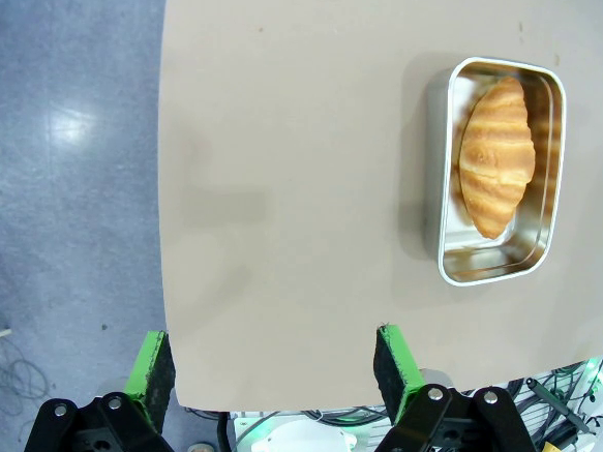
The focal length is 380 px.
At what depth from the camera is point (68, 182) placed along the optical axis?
1093mm

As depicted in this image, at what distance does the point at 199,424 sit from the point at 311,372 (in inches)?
52.85

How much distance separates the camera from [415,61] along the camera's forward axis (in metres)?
0.291

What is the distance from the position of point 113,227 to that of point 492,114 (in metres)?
1.196

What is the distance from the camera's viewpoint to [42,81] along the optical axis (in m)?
0.973

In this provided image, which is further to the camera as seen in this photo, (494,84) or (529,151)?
(494,84)

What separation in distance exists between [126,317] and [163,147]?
119.8 centimetres

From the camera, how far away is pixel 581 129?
0.332 m

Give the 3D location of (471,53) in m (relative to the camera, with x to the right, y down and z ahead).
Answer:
(0.154, -0.157, 0.293)

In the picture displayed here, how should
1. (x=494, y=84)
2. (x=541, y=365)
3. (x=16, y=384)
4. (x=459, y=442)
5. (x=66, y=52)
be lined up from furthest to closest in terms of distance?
1. (x=16, y=384)
2. (x=66, y=52)
3. (x=541, y=365)
4. (x=494, y=84)
5. (x=459, y=442)

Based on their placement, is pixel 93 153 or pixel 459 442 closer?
pixel 459 442

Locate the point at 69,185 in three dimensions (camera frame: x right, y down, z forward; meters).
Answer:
(-0.780, -0.143, 1.097)

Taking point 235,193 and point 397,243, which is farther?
point 397,243

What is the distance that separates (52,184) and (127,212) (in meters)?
0.302

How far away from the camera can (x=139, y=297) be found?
125.7 cm

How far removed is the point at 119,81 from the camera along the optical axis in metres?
1.021

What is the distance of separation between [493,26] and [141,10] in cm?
106.6

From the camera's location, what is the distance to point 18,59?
928 mm

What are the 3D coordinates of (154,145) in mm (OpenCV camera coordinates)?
(-458, -256, 1098)

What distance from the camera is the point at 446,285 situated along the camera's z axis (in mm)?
369

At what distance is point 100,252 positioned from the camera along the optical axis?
118.4 cm

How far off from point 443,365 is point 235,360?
0.244 m

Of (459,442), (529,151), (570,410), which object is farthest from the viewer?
(570,410)
